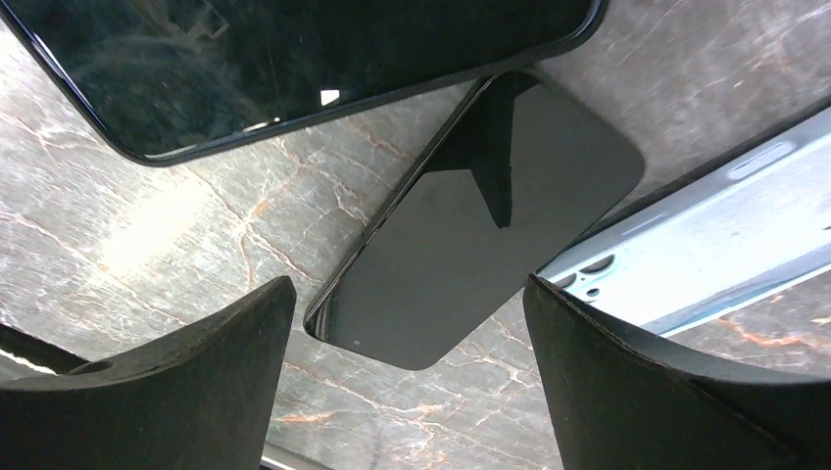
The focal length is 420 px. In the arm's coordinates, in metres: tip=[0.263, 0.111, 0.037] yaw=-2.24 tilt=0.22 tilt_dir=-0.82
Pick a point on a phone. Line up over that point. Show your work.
Phone: pixel (526, 166)
Going straight down, the gripper lands at: (406, 241)
Gap right in the picture ≈ 0.043 m
Gap up in the picture ≈ 0.034 m
Picture right, in the arm's axes = (cos(yaw), sin(yaw)) = (cos(-2.24), sin(-2.24)) = (-0.620, -0.784)
Picture up, in the arm's axes = (-sin(yaw), cos(yaw)) = (0.784, -0.620)
Move = gap right × picture right + gap up × picture up = 0.043 × (-0.620, -0.784) + 0.034 × (0.784, -0.620) = (0.000, -0.055) m
New position = tip + move = (0.263, 0.111) + (0.000, -0.055) = (0.263, 0.056) m
Length of the move = √(0.000² + (-0.055)²) = 0.055 m
Lined up already (within 0.02 m)? 0.055 ≥ 0.02, so no
